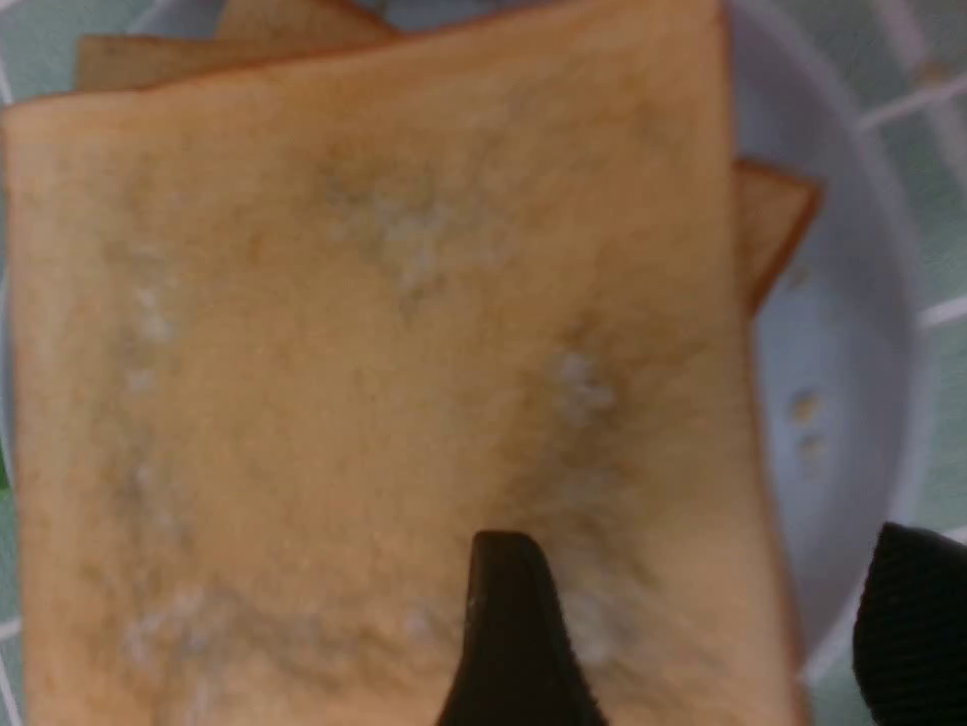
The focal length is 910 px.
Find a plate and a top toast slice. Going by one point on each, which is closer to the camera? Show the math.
Plate: pixel (839, 332), depth ≈ 18.3 cm
Top toast slice: pixel (352, 353), depth ≈ 15.3 cm
Comparison: 15.3 < 18.3
Closer to the camera: top toast slice
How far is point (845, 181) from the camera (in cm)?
18.0
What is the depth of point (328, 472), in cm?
15.2
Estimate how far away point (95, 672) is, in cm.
15.5
